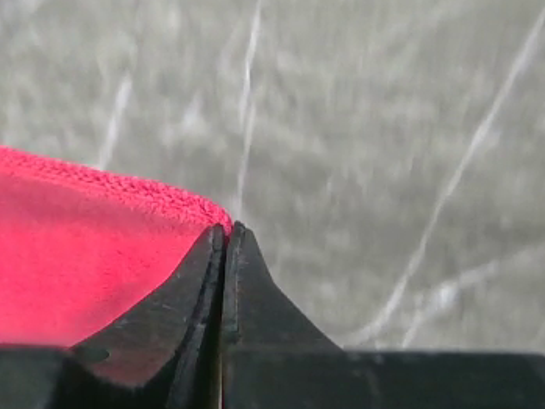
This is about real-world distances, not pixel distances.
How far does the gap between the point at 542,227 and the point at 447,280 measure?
74 millimetres

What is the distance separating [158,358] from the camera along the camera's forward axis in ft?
0.241

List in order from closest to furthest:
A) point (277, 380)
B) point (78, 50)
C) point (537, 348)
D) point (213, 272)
point (277, 380) → point (213, 272) → point (537, 348) → point (78, 50)

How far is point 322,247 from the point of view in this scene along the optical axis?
0.428 m

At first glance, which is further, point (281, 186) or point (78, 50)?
point (78, 50)

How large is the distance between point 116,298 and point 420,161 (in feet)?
0.985

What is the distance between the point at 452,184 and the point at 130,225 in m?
0.300

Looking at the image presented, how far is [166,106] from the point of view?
0.474m

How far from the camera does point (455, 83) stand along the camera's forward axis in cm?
45.5

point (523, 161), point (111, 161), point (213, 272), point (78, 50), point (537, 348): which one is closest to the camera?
point (213, 272)

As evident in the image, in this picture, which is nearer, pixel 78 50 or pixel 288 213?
pixel 288 213

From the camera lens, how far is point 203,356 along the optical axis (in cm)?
7.5

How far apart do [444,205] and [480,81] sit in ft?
0.330

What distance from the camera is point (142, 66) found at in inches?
19.21

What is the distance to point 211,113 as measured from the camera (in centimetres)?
46.9

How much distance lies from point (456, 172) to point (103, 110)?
0.272m

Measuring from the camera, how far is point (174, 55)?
1.601 ft

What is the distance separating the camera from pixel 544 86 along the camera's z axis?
1.466 ft

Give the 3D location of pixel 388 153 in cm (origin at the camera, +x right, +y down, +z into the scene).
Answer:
(8.3, -3.7, 44.4)

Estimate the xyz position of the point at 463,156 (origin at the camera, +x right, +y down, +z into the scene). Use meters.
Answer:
(0.134, -0.034, 0.437)

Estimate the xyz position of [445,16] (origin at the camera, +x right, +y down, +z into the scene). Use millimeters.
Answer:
(134, -146, 473)

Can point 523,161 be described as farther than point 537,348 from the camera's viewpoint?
Yes
